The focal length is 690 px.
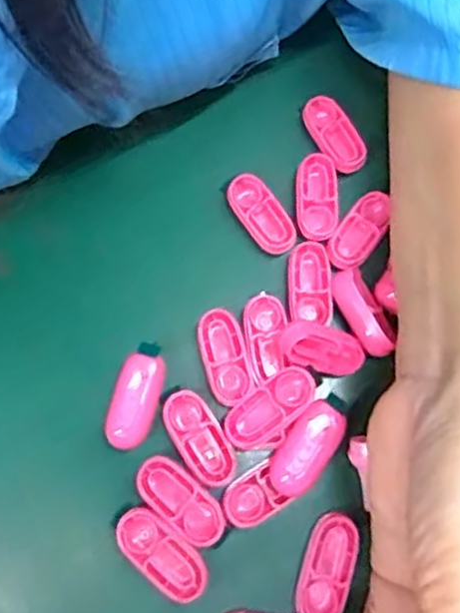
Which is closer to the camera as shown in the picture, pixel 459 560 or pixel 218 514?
pixel 459 560

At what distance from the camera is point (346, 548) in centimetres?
24.2

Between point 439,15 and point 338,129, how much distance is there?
72mm

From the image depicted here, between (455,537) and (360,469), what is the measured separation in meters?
0.088

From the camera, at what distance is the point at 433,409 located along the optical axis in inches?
7.21

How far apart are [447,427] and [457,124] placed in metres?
0.096

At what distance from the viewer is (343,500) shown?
0.857 feet

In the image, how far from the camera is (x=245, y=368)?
0.255 meters

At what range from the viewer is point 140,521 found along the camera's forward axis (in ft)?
0.800

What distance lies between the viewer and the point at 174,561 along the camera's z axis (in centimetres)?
24.1

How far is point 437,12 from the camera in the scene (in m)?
0.211

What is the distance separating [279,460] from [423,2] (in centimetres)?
15.9

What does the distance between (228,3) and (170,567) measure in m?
0.187

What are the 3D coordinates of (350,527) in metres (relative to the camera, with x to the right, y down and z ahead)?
(0.040, 0.072, 0.243)

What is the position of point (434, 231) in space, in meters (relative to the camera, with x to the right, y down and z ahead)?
(0.063, -0.024, 0.211)

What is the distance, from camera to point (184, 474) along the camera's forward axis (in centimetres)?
24.7

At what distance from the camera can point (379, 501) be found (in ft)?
0.674

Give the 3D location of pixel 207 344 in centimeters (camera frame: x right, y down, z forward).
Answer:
(-0.8, 1.3, 25.5)
